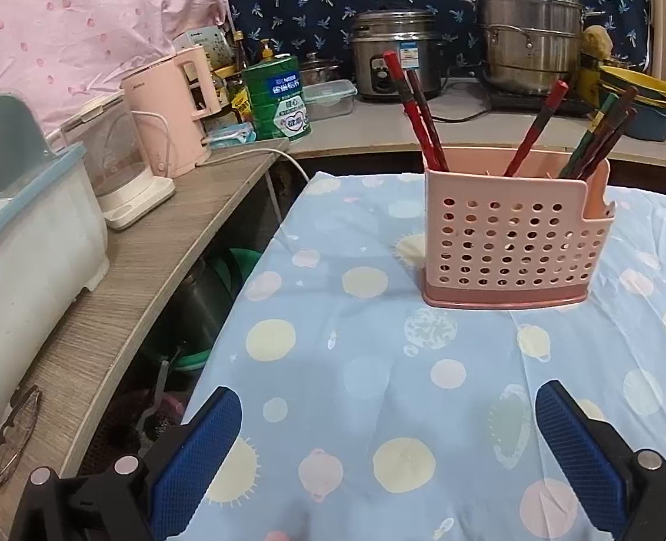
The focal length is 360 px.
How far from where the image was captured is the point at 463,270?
12.77 inches

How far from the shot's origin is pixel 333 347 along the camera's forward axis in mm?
337

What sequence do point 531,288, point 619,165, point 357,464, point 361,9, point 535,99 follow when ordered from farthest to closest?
point 361,9
point 535,99
point 619,165
point 531,288
point 357,464

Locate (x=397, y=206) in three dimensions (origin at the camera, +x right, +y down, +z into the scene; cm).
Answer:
(9.0, -9.1, 50.4)

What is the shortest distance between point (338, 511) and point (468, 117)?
2.612 feet

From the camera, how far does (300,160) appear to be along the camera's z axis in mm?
728

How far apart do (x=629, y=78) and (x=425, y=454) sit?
103.1 centimetres

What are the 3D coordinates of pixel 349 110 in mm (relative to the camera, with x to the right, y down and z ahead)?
(33, -409, 868)

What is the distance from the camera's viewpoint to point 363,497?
0.227m

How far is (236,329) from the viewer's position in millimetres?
379

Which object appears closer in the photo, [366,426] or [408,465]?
[408,465]

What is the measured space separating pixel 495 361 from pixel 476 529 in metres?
0.150

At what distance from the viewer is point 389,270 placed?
1.322 ft

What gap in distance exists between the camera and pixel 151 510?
0.058m

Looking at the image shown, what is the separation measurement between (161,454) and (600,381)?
329mm

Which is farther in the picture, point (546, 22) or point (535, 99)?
point (535, 99)

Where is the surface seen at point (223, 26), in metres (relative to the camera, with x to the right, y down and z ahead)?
(-0.435, -0.887, 1.070)

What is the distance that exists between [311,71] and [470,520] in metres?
1.138

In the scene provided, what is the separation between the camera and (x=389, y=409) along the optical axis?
279mm

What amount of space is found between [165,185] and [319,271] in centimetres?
36.6

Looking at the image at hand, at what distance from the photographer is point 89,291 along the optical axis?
1.395 ft

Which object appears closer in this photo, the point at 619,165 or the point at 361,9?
the point at 619,165

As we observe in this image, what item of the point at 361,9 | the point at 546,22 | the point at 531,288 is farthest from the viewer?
the point at 361,9
